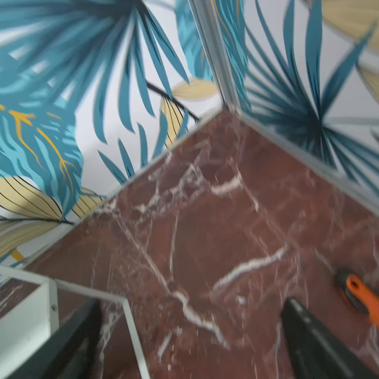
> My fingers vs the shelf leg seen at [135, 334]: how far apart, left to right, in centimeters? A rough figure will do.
Roughly 9 centimeters to the left for the shelf leg seen at [135, 334].
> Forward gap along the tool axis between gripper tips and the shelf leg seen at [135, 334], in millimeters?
About 150 millimeters along the axis.
